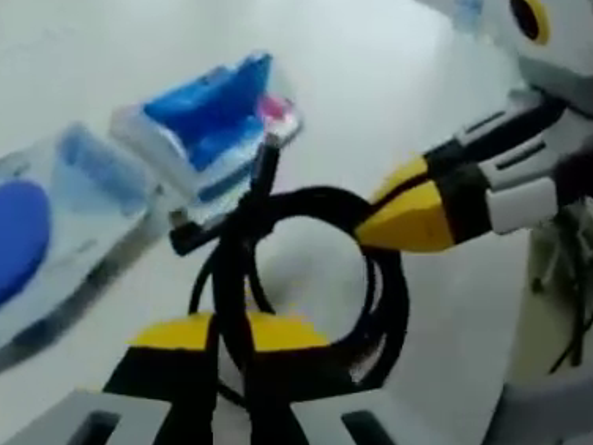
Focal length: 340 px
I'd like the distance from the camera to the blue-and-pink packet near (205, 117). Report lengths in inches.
Somewhere near 8.5 in.

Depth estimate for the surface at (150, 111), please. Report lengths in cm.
Estimated at 17.8 cm.

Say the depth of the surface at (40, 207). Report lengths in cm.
About 14.8 cm.

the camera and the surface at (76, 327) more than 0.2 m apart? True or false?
False

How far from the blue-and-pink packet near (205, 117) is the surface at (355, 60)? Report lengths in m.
Close to 0.306 m.

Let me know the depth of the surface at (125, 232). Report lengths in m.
The surface at (125, 232) sits about 0.154 m away.

